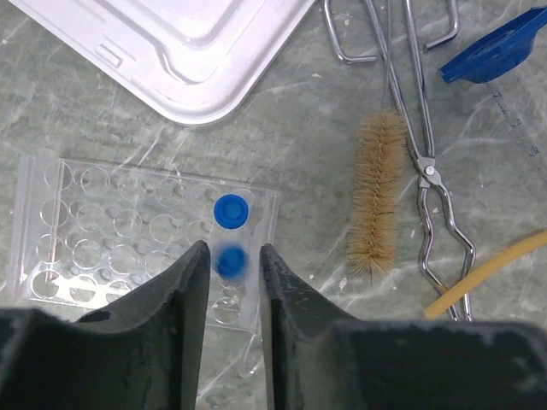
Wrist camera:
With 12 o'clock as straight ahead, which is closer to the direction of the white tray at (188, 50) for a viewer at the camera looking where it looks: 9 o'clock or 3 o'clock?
9 o'clock.

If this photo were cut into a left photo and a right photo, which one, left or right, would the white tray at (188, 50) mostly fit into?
Left.

